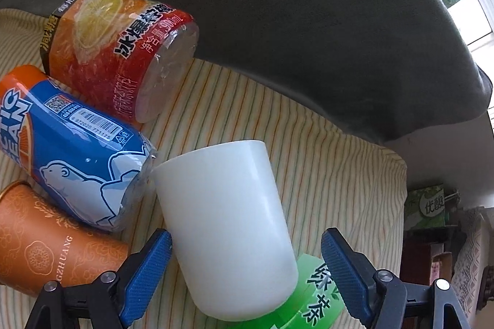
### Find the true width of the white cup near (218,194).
about 2.4 in

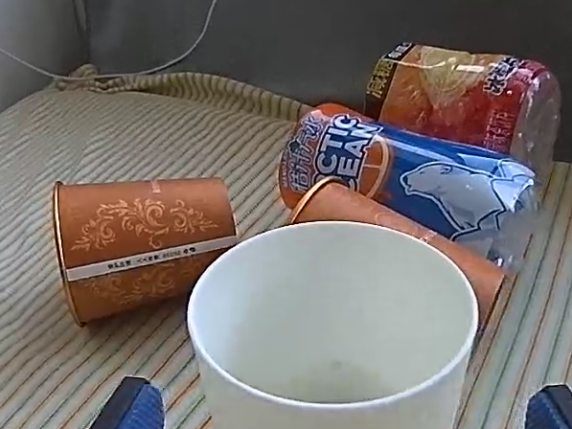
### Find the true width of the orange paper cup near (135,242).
about 2.2 in

